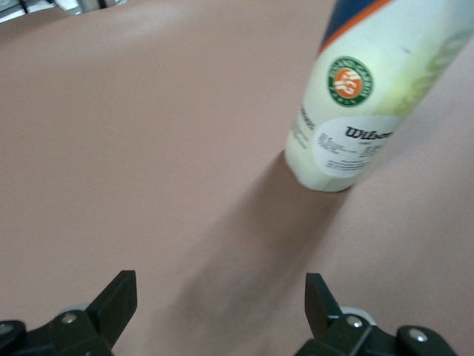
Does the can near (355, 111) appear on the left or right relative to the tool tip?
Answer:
right
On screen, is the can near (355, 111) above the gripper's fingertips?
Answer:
yes
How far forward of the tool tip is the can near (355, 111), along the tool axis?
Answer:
~0.8 in
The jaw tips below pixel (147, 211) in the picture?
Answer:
yes
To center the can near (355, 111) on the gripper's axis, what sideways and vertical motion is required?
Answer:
right by 3.2 in; up by 4.1 in
